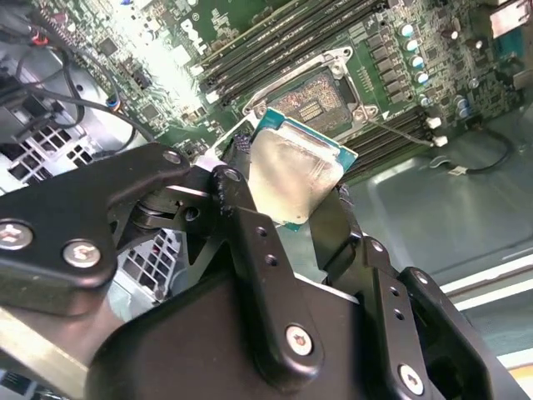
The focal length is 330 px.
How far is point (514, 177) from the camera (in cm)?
24.0
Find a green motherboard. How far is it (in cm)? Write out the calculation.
Position in the image: (191, 62)
Edge pixels: (115, 77), (511, 77)
Apparent size = 511 - 115 = 396 px
True size: about 32.0 cm
Depth = focal length * true size / apparent size = 330 * 32.0 / 396 = 26.7 cm
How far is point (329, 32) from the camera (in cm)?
25.3
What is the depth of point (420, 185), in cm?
29.0
